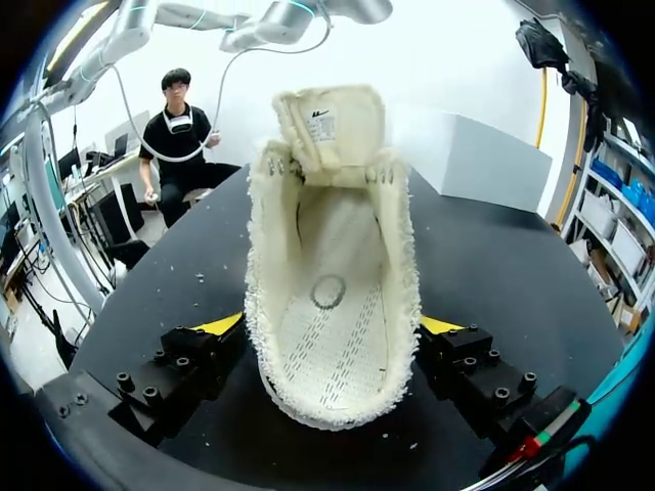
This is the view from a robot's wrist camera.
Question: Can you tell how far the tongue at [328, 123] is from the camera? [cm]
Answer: Approximately 15.1 centimetres.

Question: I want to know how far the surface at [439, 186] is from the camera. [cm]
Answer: The surface at [439, 186] sits about 32.6 centimetres away.

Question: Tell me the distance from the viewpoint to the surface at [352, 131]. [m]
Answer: Looks like 0.151 metres.

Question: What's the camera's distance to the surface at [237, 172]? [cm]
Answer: Around 39.3 centimetres.

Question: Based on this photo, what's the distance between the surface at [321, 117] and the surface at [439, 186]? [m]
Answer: Estimated: 0.264 metres.

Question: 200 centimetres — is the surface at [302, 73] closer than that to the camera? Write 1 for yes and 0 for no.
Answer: 1

